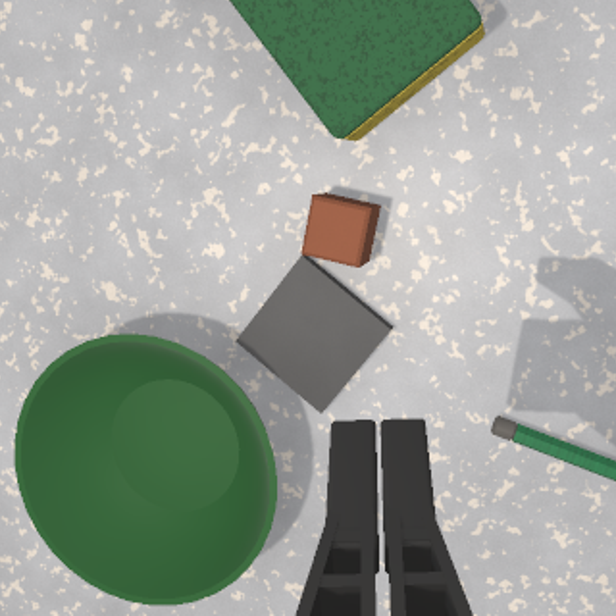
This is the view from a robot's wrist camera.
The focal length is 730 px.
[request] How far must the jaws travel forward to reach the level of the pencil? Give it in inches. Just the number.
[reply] 3.7
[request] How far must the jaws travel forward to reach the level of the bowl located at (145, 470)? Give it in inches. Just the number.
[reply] 5.0
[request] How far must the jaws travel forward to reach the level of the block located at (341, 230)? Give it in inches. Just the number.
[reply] 5.2
